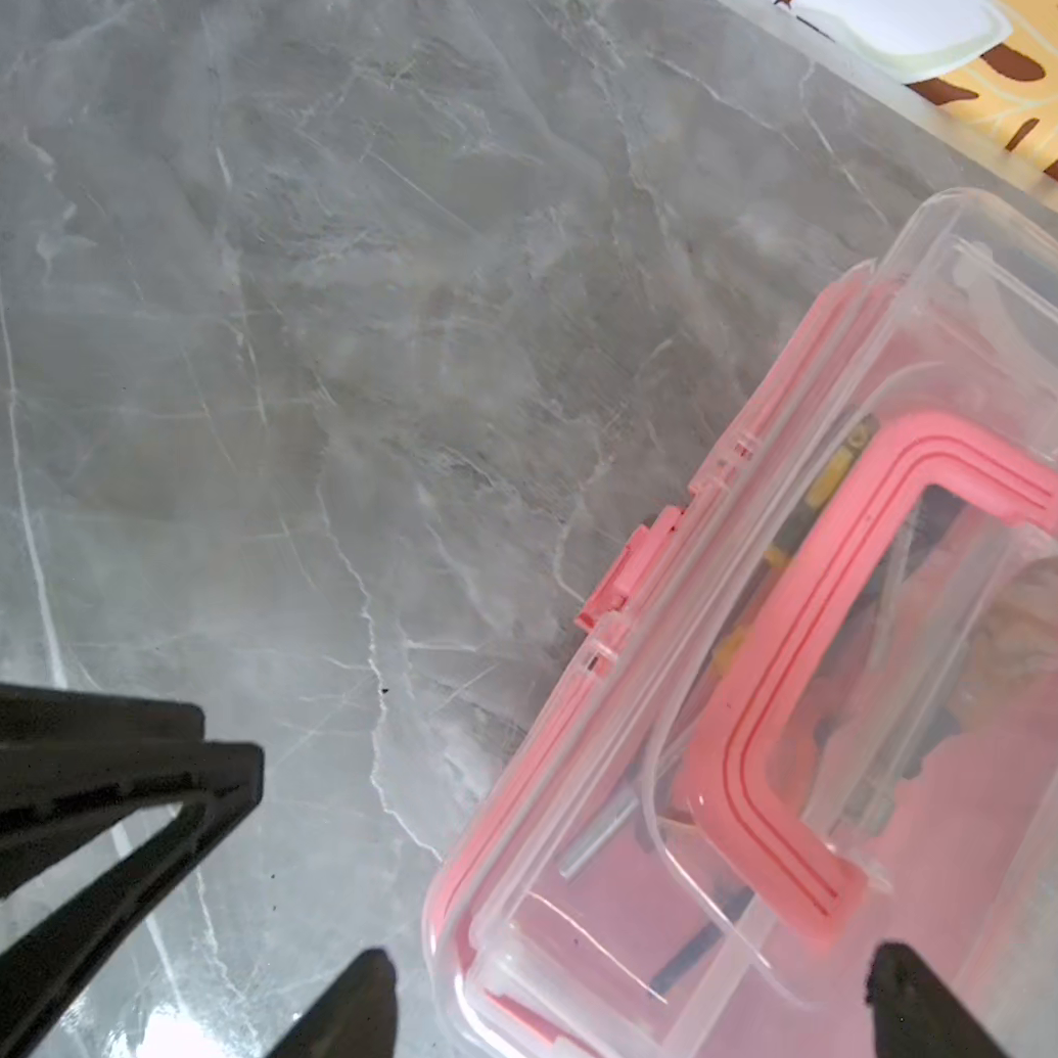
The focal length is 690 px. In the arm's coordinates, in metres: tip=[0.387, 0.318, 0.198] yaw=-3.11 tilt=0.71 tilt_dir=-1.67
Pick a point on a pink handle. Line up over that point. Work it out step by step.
Pink handle: at (751, 699)
Where the gripper would land: (573, 850)
Error right in the picture ≈ 0.037 m
Error up in the picture ≈ 0.044 m
Picture right, in the arm's axes = (cos(yaw), sin(yaw)) = (cos(-3.11), sin(-3.11)) = (-1.000, -0.032)
Picture up, in the arm's axes = (-sin(yaw), cos(yaw)) = (0.032, -1.000)
Move = error right × picture right + error up × picture up = 0.037 × (-1.000, -0.032) + 0.044 × (0.032, -1.000) = (-0.036, -0.045) m
Goal = tip + move = (0.387, 0.318) + (-0.036, -0.045) = (0.351, 0.273) m
Length of the move = √((-0.036)² + (-0.045)²) = 0.058 m
Lined up before the move (within 0.02 m)? 0.058 ≥ 0.02, so no
